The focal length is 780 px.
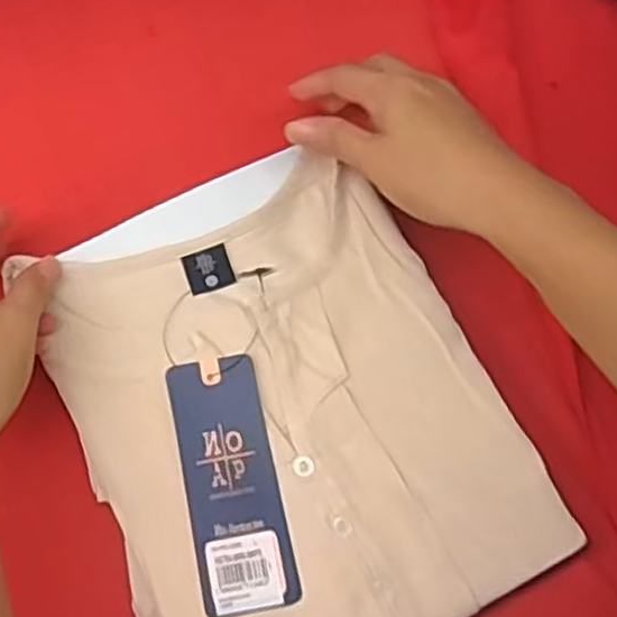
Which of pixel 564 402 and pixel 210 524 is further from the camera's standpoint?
pixel 564 402

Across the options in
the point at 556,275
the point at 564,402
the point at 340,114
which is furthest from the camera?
the point at 564,402

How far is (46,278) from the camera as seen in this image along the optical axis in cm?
39.2

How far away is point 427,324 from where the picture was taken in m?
0.431

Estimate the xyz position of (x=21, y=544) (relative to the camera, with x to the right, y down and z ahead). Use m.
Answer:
(-0.153, 0.125, 0.413)

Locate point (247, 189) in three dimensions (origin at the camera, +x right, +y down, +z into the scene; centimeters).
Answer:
(-3.5, -6.8, 43.3)

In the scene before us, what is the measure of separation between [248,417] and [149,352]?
0.200 feet

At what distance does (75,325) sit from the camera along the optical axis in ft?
1.328

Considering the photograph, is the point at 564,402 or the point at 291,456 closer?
the point at 291,456

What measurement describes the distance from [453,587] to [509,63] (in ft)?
0.985

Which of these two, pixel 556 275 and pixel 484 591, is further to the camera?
pixel 484 591

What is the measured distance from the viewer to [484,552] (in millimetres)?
410

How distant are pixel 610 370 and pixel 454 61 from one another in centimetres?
22.3

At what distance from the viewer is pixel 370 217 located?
0.436 metres

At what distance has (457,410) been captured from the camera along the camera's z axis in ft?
1.387

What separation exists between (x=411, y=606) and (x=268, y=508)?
0.080 meters

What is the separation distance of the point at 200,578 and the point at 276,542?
0.040m

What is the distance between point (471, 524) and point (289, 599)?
9.7 centimetres

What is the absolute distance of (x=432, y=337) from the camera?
43.0 cm

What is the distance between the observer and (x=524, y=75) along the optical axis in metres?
0.485

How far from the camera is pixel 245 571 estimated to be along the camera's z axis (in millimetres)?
388

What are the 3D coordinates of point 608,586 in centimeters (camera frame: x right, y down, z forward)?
(15.1, 14.0, 44.3)

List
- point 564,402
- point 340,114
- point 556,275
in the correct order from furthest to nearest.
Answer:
point 564,402 > point 340,114 > point 556,275
